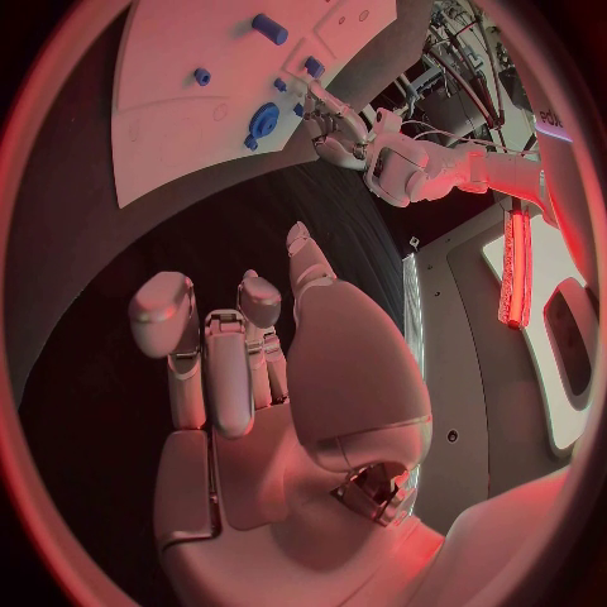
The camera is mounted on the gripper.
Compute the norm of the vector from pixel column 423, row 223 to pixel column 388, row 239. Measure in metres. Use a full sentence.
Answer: Between pixel column 423, row 223 and pixel column 388, row 239, the distance is 0.65 metres.
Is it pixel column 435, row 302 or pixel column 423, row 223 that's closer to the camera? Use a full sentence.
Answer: Checking pixel column 435, row 302 against pixel column 423, row 223, the one with less depth is pixel column 435, row 302.
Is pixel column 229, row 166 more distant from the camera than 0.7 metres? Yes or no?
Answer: no
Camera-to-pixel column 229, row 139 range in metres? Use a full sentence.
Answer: The picture puts pixel column 229, row 139 at a depth of 0.22 metres.
